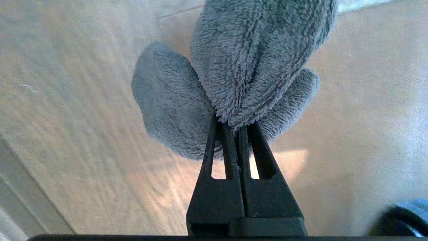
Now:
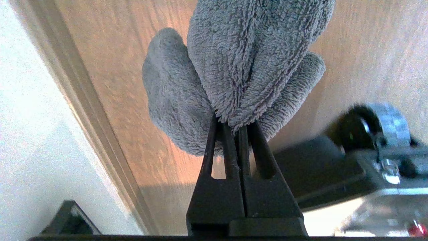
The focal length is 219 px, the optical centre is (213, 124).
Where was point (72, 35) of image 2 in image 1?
[62, 215]
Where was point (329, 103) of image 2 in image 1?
[359, 206]
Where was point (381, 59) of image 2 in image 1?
[402, 155]
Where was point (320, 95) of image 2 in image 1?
[347, 201]
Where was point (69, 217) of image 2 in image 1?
out of view
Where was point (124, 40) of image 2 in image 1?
[122, 206]
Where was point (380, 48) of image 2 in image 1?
[397, 146]
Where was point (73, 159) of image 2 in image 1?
out of view
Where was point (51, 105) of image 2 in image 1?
out of view
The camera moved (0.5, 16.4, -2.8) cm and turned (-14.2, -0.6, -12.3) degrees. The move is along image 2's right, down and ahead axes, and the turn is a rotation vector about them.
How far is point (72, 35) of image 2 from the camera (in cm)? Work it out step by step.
Match in image 1: (62, 215)
Lens distortion: small
With the camera's turn undone = (62, 215) rotated by (14.2, 0.6, 12.3) degrees = (63, 125)
Parallax in y = 125 - 35 = 90 px
Pixels from centre = 125 - 124 = 1 px
Depth = (focal length * move down - pixels from centre * move ahead) / parallax = (219 * 16.4 - 1 * (-2.8)) / 90 = (3591.6 - (-2.8)) / 90 = 3594.4 / 90 = 39.9 cm
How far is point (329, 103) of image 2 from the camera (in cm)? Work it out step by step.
Match in image 1: (359, 206)
Lens distortion: small
With the camera's turn undone = (359, 206) rotated by (14.2, 0.6, 12.3) degrees = (338, 176)
Parallax in y = 176 - 103 = 73 px
Pixels from centre = 176 - 124 = 52 px
Depth = (focal length * move down - pixels from centre * move ahead) / parallax = (219 * 16.4 - 52 * (-2.8)) / 73 = (3591.6 - (-145.6)) / 73 = 3737.2 / 73 = 51.2 cm
